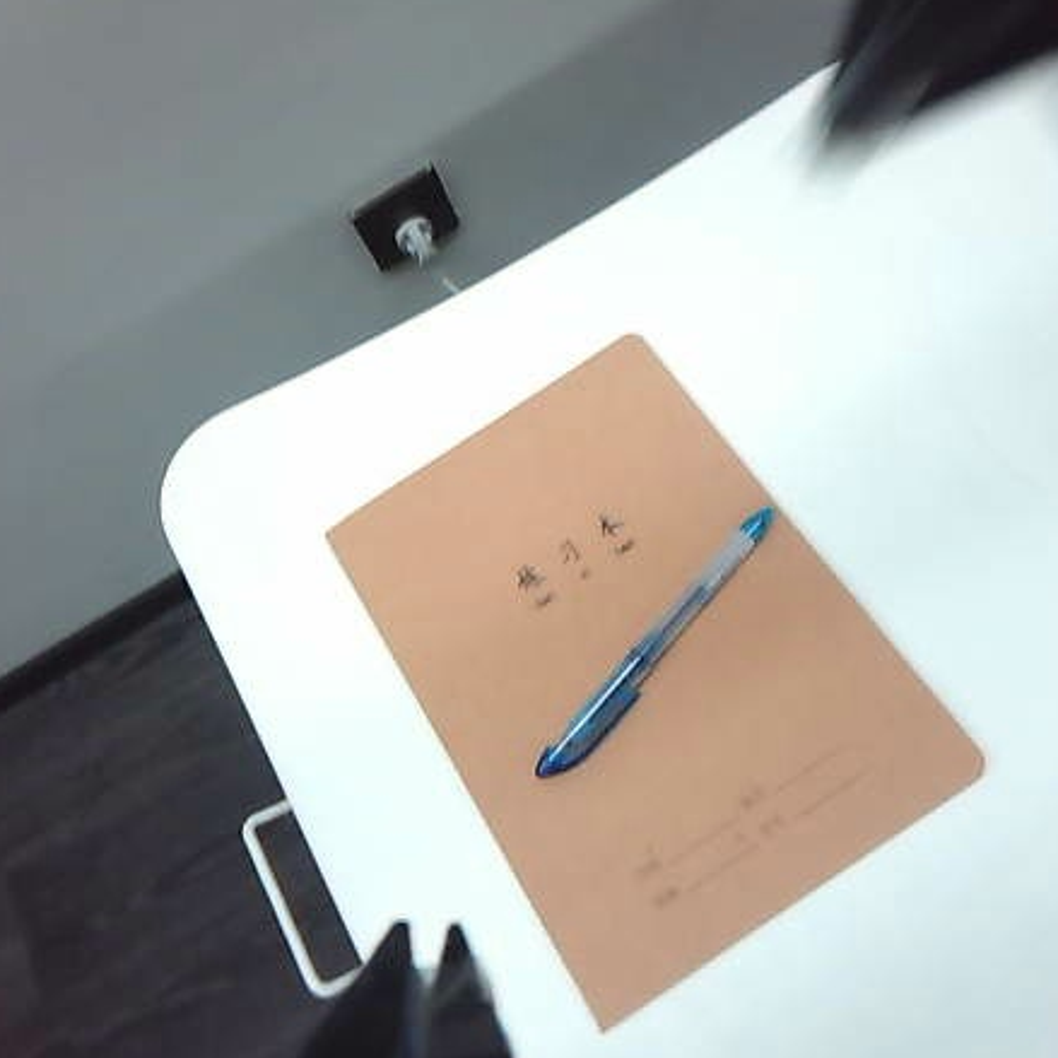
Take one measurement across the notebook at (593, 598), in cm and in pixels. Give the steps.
Actual size ≈ 25.3 cm
Edge pixels: (480, 430), (798, 901)
Size in pixels = √((798 − 480)² + (901 − 430)²) = 568 px
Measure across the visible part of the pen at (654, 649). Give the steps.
Actual size ≈ 15.1 cm
Edge pixels: (546, 777), (772, 511)
Size in pixels = √((772 − 546)² + (777 − 511)²) = 349 px
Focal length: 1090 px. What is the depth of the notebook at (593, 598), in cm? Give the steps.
Distance = focal length × actual size ÷ size in pixels = 1090 × 25.3 ÷ 568 = 48.6 cm
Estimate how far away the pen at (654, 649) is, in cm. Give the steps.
Distance = focal length × actual size ÷ size in pixels = 1090 × 15.1 ÷ 349 = 47.2 cm
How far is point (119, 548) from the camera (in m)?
1.208
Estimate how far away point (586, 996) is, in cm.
42.3
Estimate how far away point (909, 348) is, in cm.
49.8
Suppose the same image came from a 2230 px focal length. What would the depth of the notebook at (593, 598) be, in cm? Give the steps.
Distance = focal length × actual size ÷ size in pixels = 2230 × 25.3 ÷ 568 = 99.3 cm
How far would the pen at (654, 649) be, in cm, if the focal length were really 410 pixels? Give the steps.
Distance = focal length × actual size ÷ size in pixels = 410 × 15.1 ÷ 349 = 17.7 cm
